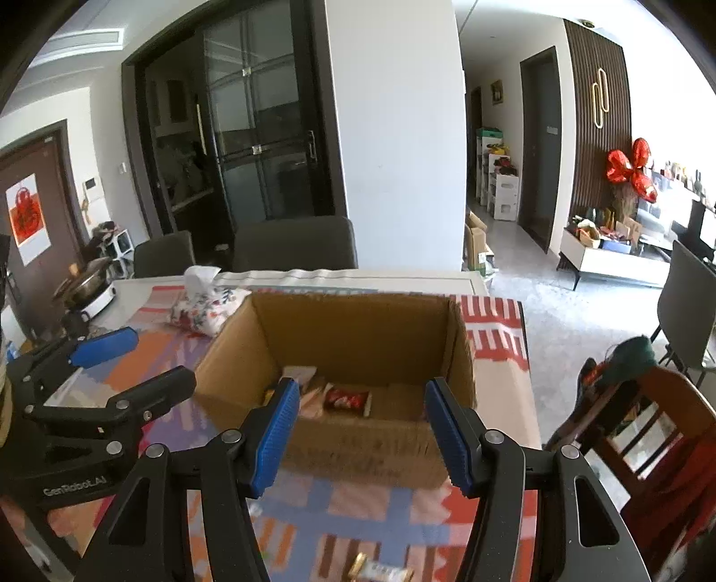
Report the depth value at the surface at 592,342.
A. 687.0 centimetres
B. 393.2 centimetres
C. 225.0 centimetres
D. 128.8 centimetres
D.

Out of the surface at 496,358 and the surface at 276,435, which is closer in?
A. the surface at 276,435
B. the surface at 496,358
A.

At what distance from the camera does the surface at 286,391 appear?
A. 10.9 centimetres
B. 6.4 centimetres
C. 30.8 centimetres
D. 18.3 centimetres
A.

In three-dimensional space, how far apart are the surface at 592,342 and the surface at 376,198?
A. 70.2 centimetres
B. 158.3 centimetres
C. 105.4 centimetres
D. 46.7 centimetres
B.

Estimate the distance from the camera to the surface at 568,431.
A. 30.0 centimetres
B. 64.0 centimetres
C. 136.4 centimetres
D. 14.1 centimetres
A.

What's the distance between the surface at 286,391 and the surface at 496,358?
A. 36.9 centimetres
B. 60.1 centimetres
A.

